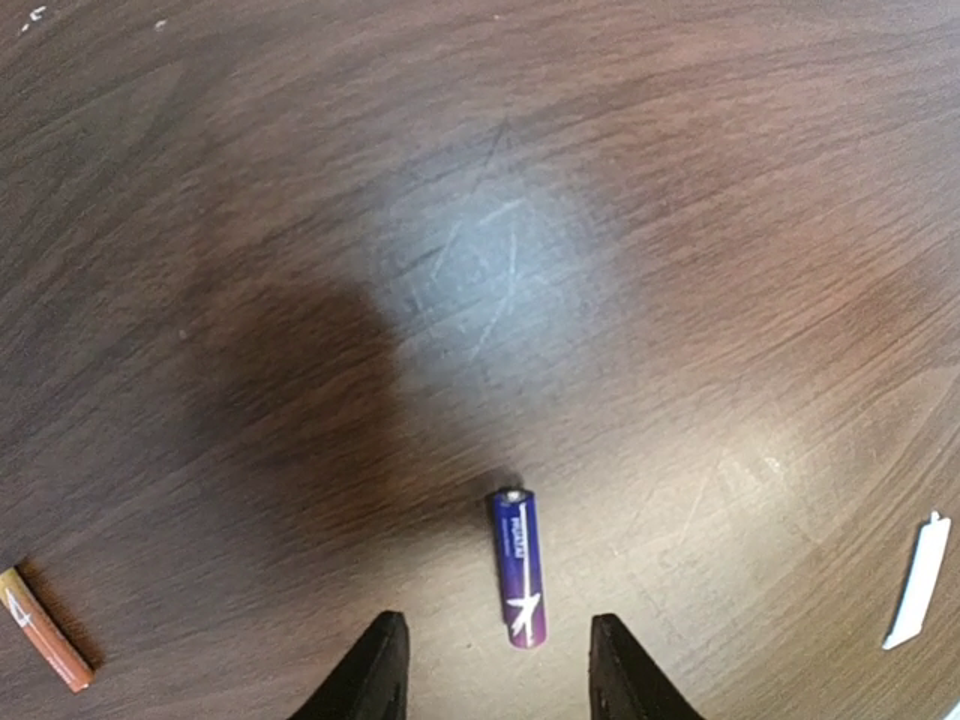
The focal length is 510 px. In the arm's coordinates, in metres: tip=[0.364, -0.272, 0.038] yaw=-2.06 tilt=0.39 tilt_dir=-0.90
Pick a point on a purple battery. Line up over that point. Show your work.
Purple battery: pixel (515, 510)
Where the gripper would land: (478, 571)
Offset right in the image ≈ 0.008 m
Offset up in the image ≈ 0.020 m
Image right, in the arm's axes = (cos(yaw), sin(yaw)) = (cos(-2.06), sin(-2.06)) = (-0.470, -0.883)
Image up, in the arm's axes = (-sin(yaw), cos(yaw)) = (0.883, -0.470)
Move = offset right * image right + offset up * image up = 0.008 * (-0.470, -0.883) + 0.020 * (0.883, -0.470) = (0.014, -0.016) m
Goal = tip + move = (0.364, -0.272) + (0.014, -0.016) = (0.378, -0.288) m
Distance to move = sqrt(0.014^2 + (-0.016)^2) = 0.021 m
Already lined up (within 0.02 m)? 0.021 >= 0.02, so no
